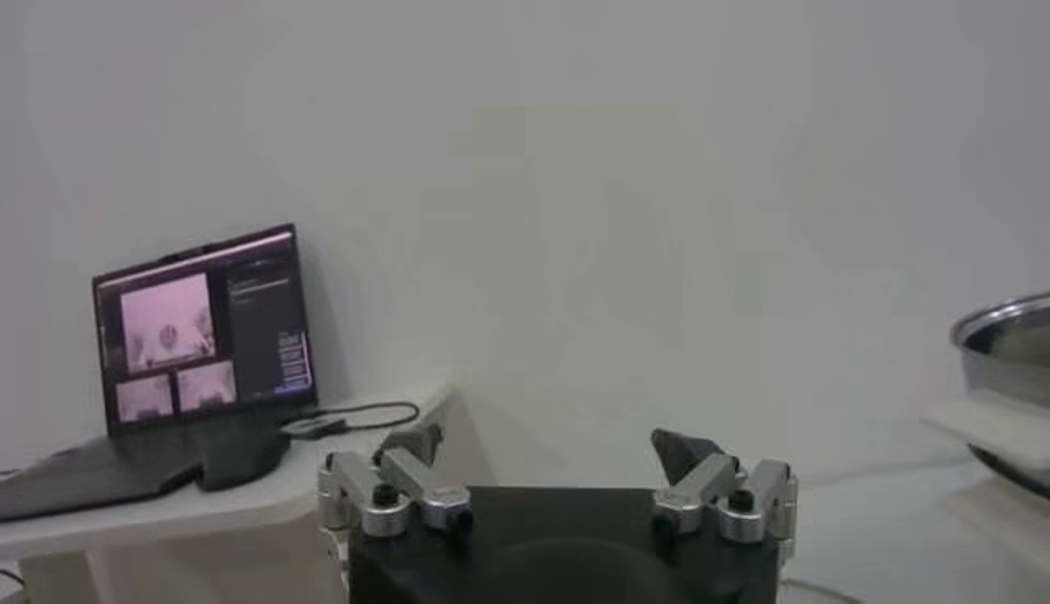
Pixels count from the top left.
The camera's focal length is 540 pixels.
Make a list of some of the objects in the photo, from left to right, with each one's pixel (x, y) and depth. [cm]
- black laptop: [200, 347]; 78.2 cm
- metal pot: [1004, 348]; 39.5 cm

